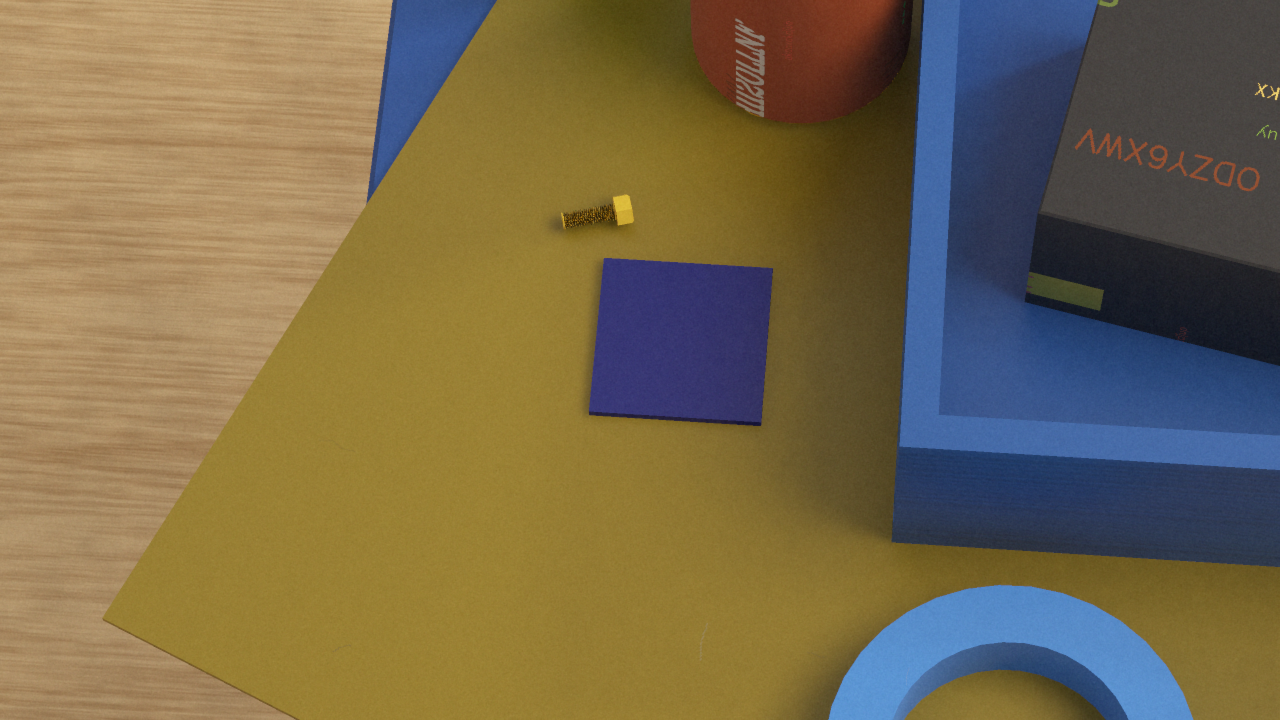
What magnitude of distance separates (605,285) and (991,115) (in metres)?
0.143

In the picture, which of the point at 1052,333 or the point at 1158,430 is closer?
the point at 1158,430

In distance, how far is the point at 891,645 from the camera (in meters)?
1.127

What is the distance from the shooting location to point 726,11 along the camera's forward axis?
3.872 feet

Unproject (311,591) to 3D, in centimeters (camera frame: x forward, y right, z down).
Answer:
(116.6, -10.4, 7.3)

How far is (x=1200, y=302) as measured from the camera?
1.162 m

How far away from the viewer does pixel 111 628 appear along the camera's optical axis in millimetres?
1820

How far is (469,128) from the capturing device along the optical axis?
4.054 feet

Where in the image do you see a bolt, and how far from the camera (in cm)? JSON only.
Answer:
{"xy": [607, 211], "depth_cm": 121.4}

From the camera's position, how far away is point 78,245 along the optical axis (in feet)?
6.272

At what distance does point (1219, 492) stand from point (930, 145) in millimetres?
140

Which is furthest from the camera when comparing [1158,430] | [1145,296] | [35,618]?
[35,618]

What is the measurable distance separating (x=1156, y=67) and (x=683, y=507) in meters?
0.205

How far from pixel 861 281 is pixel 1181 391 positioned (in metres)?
0.110

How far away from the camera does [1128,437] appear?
1.098 meters

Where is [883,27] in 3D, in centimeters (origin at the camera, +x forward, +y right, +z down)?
(119.1, 7.9, -10.8)

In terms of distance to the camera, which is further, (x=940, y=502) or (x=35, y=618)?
(x=35, y=618)

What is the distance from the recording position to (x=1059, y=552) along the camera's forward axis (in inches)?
45.80
